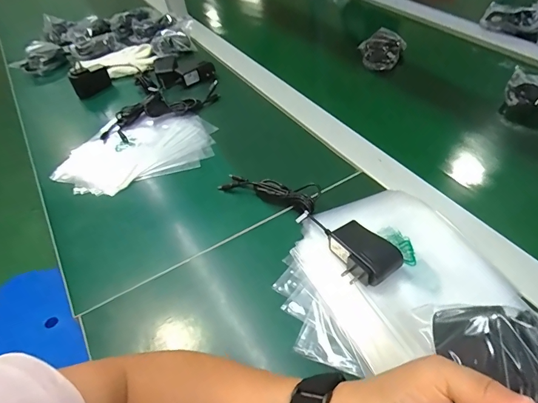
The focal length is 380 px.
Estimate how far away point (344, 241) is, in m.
0.434
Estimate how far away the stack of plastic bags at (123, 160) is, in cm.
60.8
